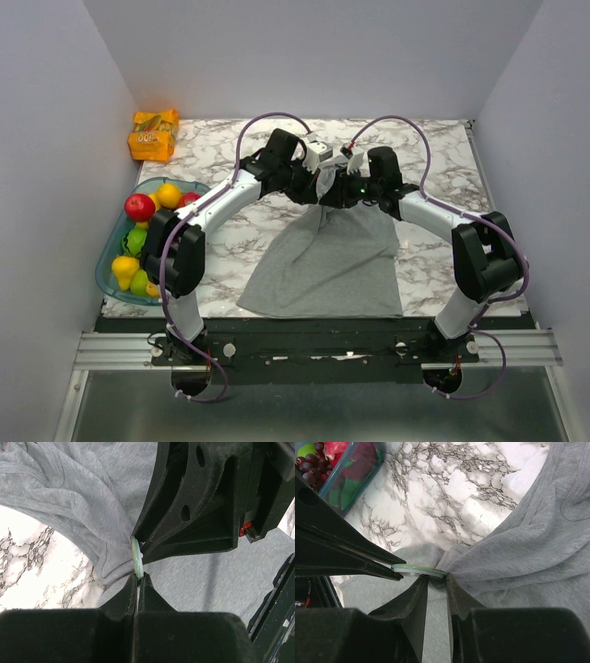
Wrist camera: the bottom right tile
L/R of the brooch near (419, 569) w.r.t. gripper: left
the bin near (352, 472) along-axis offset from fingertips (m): 0.28
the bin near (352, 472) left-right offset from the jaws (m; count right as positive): -0.18
